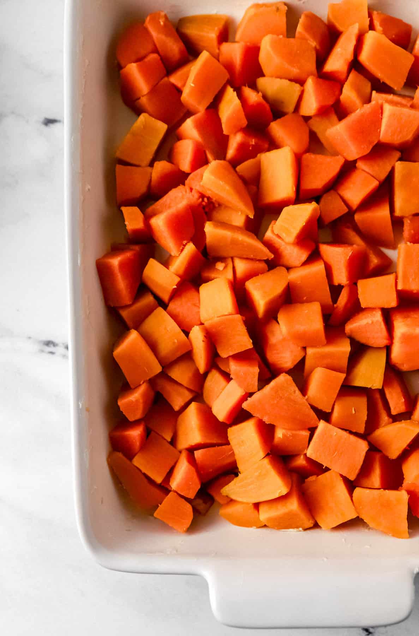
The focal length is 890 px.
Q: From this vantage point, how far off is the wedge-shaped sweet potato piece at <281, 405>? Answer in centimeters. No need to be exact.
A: 46 centimeters
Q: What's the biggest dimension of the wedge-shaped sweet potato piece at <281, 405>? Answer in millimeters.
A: 36 millimeters
